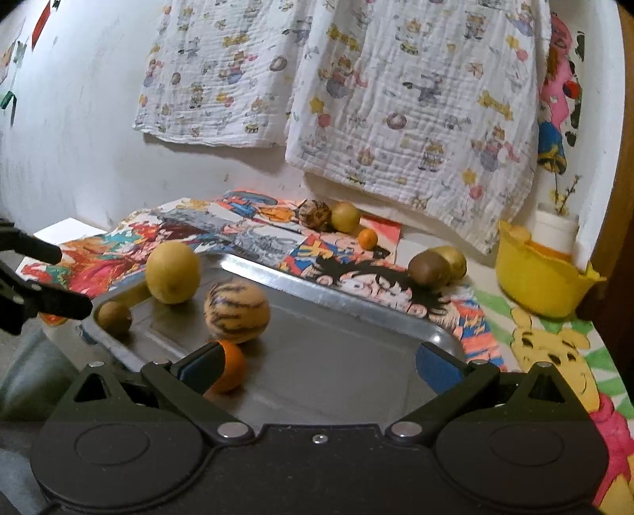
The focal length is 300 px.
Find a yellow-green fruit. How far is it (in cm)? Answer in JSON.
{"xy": [456, 260], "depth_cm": 39.9}
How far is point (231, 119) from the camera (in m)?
0.574
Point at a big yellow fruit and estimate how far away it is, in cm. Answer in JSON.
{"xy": [172, 269], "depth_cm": 22.8}
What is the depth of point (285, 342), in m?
0.243
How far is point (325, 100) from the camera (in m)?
0.467
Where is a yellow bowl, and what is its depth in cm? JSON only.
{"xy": [545, 285], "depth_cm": 33.7}
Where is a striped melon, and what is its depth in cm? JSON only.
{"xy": [236, 306], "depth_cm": 19.6}
